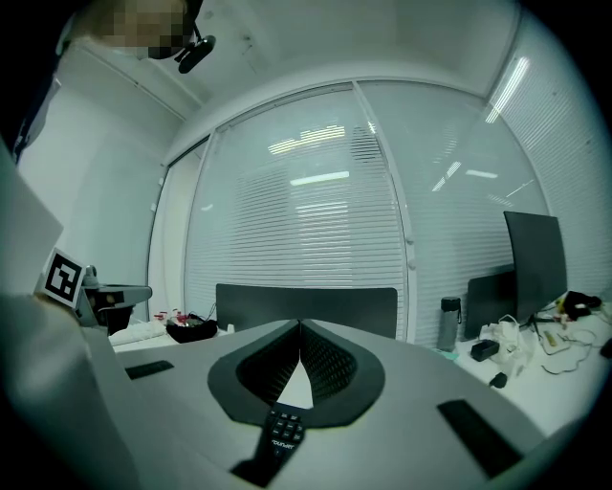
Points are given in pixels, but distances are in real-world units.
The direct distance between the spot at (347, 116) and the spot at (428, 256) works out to 854 millimetres.
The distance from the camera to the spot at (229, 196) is 778 millimetres.
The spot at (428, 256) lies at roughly 436 millimetres from the camera.
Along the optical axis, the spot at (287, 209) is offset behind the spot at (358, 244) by 116 millimetres.
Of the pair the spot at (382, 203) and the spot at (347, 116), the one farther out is the spot at (347, 116).
